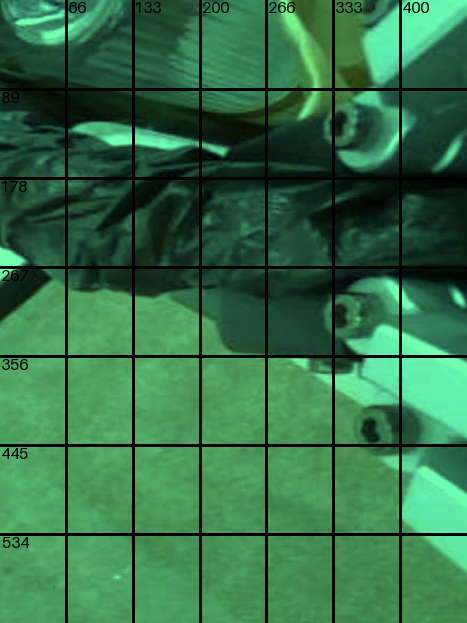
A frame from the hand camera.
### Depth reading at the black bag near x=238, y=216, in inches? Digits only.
4.1

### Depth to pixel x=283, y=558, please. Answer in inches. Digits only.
21.7

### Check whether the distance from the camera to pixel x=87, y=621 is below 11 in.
No.

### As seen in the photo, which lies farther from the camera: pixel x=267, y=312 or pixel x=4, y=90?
pixel x=4, y=90

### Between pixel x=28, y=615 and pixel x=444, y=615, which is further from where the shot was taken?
pixel x=28, y=615

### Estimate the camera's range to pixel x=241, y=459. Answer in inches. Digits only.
24.9

